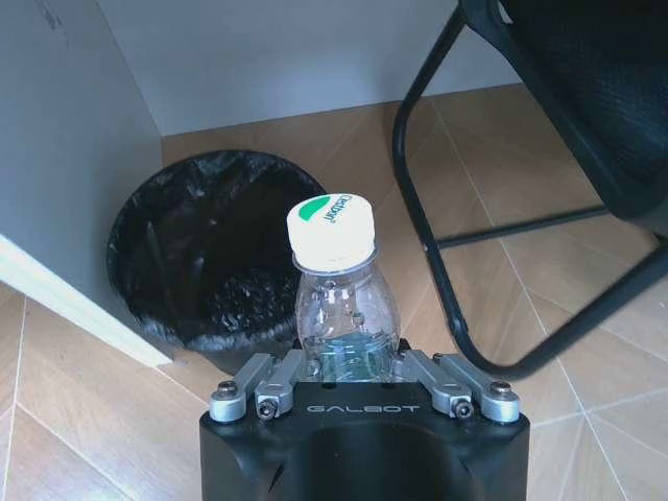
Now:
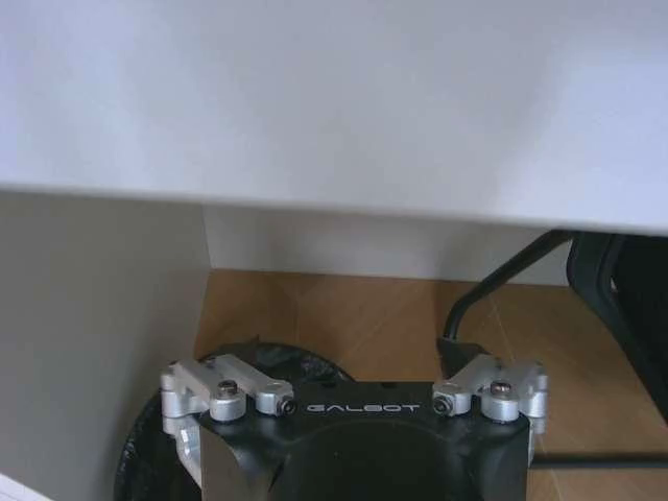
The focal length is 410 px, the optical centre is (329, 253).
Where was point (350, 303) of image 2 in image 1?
[302, 140]
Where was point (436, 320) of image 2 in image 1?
[386, 139]
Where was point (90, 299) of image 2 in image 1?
[24, 111]
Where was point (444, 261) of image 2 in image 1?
[384, 81]
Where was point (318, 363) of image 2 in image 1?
[262, 158]
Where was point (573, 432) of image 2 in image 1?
[517, 206]
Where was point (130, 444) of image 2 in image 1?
[112, 245]
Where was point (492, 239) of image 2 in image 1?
[425, 45]
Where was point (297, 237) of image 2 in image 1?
[235, 83]
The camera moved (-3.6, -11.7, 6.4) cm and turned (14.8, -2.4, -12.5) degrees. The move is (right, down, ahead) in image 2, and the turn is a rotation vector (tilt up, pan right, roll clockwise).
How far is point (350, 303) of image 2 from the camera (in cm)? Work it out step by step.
In image 1: (302, 140)
Lens distortion: small
Corrected for the turn = (302, 140) rotated by (-14.8, 2.4, 12.5) degrees = (333, 247)
Parallax in y = 247 - 303 = -56 px
Pixels from centre = 247 - 253 = -6 px
Depth = (focal length * move down - pixels from centre * move ahead) / parallax = (410 * (-11.7) - (-6) * 6.4) / (-56) = (-4797 - (-38.4)) / (-56) = -4758.6 / (-56) = 85.0 cm
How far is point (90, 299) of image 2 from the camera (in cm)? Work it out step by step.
In image 1: (24, 111)
Lens distortion: small
Corrected for the turn = (24, 111) rotated by (-14.8, 2.4, 12.5) degrees = (92, 170)
Parallax in y = 170 - 299 = -129 px
Pixels from centre = 170 - 253 = -83 px
Depth = (focal length * move down - pixels from centre * move ahead) / parallax = (410 * (-11.7) - (-83) * 6.4) / (-129) = (-4797 - (-531.2)) / (-129) = -4265.8 / (-129) = 33.1 cm
